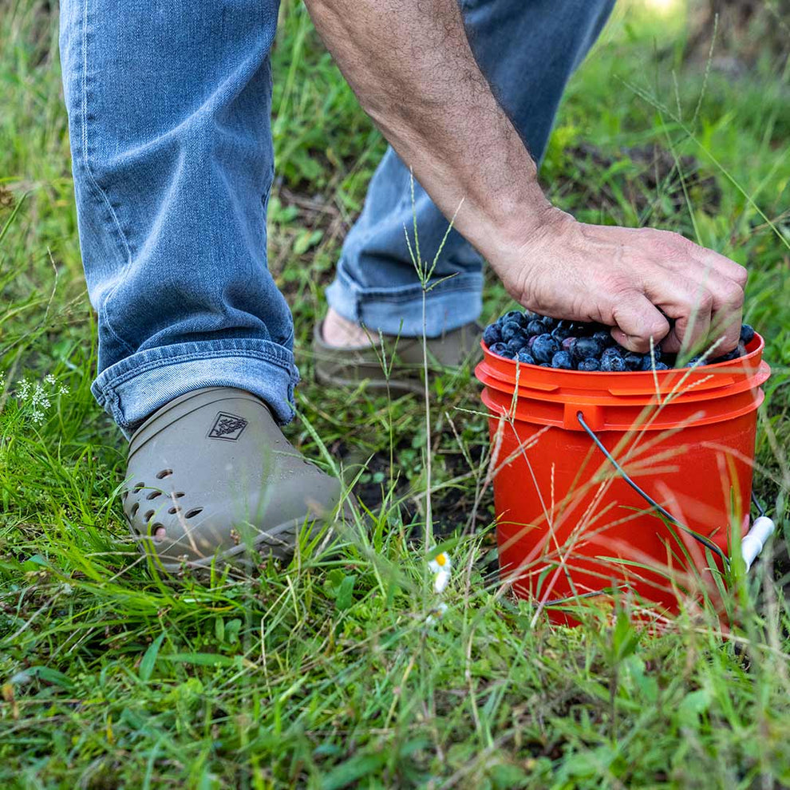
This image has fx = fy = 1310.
(1) Measure the width of the orange plastic bucket from the image. Report lengths in centimeters. Return JSON.
Solution: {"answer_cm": 17.0}
(2) What is the maximum extent of the pile of blueberries? Report lengths in centimeters. Return JSON.
Solution: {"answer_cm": 16.6}
(3) How far away does the white plastic handle grip sit from the point where this was shot? Report lengths in centimeters. Return JSON.
Solution: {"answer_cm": 82.8}
(4) What's the straight distance from the orange plastic bucket at (x=593, y=499) over to the pile of blueberries at (x=581, y=345)? Report lengths in centimeters. Return JSON.
Solution: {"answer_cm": 9.7}
